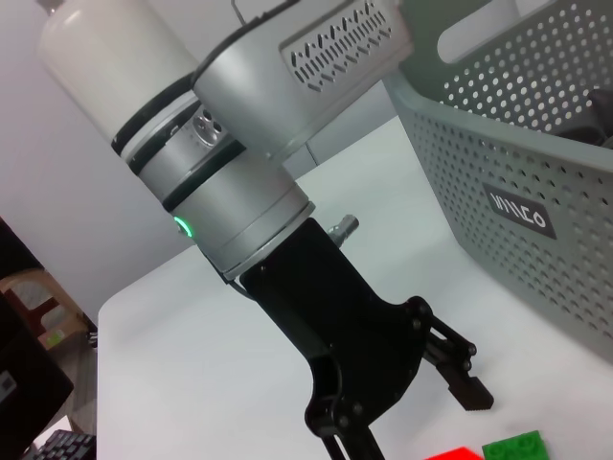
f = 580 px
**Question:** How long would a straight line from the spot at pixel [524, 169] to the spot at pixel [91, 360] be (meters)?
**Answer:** It's about 2.147 m.

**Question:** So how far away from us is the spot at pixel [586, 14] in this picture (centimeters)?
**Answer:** Close to 48.6 cm.

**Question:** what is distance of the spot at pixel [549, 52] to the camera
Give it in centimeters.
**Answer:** Close to 49.3 cm.

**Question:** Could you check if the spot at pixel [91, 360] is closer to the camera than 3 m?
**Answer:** yes

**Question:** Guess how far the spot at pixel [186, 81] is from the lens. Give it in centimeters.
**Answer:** Maybe 26.4 cm.

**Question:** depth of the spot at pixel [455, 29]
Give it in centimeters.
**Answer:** The depth is 80.7 cm.

